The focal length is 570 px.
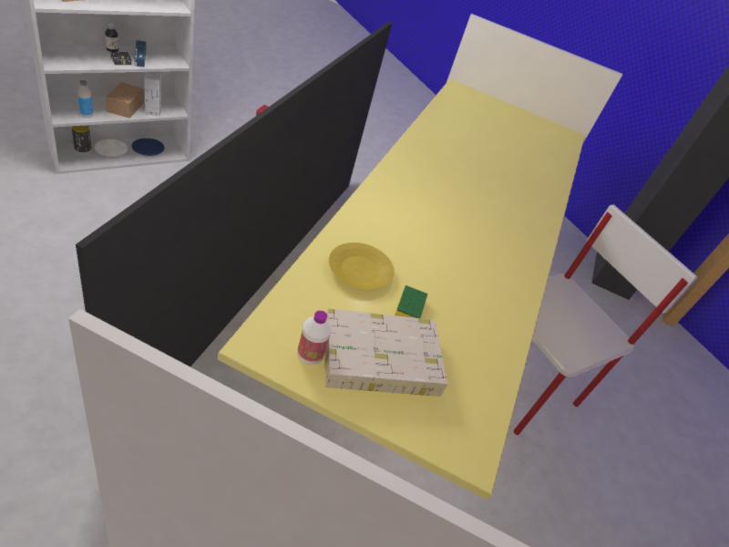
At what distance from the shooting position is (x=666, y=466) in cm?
247.7

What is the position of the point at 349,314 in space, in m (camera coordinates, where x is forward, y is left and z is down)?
(1.442, 0.038, 0.105)

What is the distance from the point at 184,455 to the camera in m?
0.843

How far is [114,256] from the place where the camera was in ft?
4.657

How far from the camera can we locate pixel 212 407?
0.727 m

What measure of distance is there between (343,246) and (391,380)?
19.41 inches

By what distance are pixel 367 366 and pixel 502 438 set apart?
0.364 meters

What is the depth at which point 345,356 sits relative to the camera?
1.347 meters

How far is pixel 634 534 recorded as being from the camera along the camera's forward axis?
2.206m

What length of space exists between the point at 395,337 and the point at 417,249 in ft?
1.435

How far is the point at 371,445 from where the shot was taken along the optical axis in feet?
7.254

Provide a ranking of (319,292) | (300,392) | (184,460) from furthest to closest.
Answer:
(319,292)
(300,392)
(184,460)

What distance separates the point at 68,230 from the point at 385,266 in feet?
5.676

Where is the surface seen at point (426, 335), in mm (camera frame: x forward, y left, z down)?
(1456, -159, 157)

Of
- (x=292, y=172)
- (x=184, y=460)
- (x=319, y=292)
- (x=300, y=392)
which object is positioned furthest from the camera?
(x=292, y=172)

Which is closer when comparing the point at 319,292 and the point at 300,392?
the point at 300,392

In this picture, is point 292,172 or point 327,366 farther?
point 292,172

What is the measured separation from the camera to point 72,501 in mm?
1817

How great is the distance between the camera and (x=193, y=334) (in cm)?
214.3

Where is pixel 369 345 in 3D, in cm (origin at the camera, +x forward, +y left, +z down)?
(138.8, -1.2, 17.4)

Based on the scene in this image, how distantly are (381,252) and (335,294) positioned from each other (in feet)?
0.741

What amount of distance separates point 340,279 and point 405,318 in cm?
22.2
